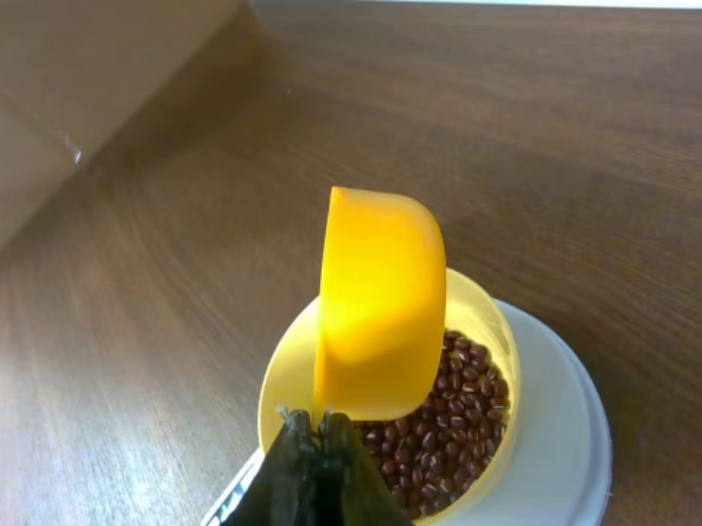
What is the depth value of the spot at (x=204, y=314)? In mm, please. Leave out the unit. 416
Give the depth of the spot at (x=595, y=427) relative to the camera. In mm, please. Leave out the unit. 203
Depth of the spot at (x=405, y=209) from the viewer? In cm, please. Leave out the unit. 12.9
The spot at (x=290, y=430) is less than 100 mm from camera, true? Yes
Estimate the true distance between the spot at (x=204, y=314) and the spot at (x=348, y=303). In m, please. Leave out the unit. 0.334
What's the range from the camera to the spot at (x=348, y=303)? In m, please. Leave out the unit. 0.111
